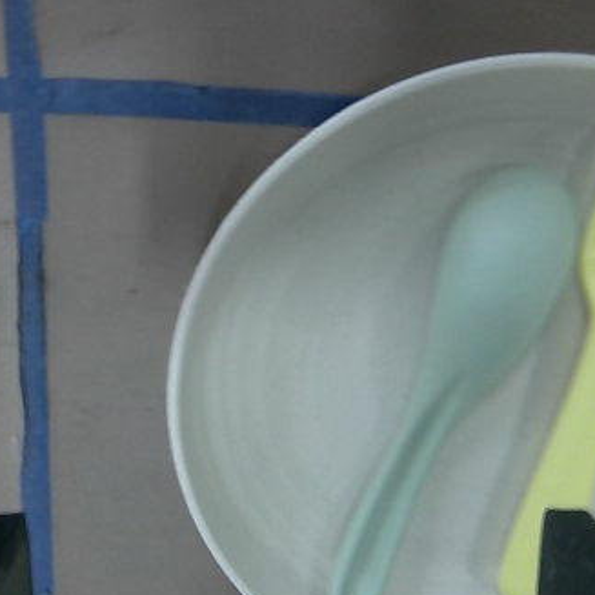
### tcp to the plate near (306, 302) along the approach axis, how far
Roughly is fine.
11 centimetres

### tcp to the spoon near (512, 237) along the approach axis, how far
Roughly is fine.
10 centimetres

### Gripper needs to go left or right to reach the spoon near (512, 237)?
Right

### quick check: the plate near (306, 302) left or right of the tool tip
Right

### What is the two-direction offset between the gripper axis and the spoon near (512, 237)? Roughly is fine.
Right 7 centimetres, up 4 centimetres

